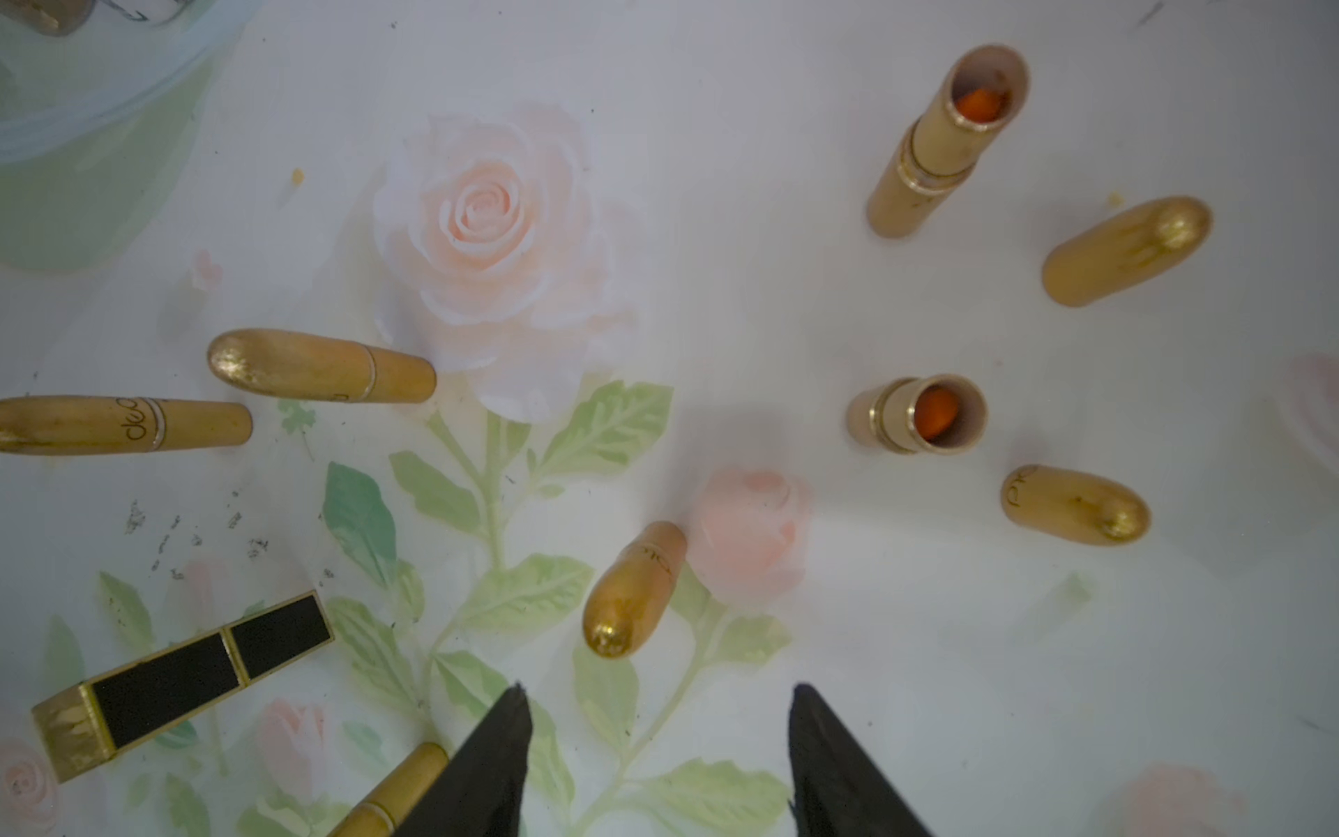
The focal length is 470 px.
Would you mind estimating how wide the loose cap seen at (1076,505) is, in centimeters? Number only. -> 1.8
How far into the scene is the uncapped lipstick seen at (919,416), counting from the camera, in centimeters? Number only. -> 10.6
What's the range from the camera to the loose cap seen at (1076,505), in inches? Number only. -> 4.9
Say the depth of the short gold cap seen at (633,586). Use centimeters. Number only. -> 11.5
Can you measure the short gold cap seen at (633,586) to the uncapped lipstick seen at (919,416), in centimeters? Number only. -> 7.7
